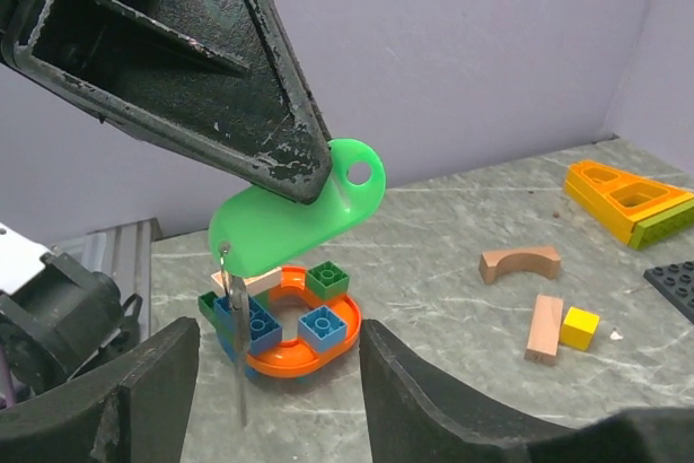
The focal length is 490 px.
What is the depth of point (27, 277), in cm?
36.2
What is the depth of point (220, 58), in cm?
11.8
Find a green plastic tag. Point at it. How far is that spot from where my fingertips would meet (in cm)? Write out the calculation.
Where the fingertips would meet: pixel (276, 330), depth ≈ 14.9 cm
Green plastic tag: pixel (271, 228), depth ≈ 12.2 cm
Ahead = object depth - fingertip depth = 12.2 - 14.9 = -2.7 cm
Right of the fingertips ≈ 0.0 cm
Down from the fingertips ≈ -2.9 cm
Total distance = sqrt(ahead^2 + right^2 + down^2) = sqrt((-2.7)^2 + 0.0^2 + (-2.9)^2) = 4.0 cm
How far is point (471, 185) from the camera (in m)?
0.67
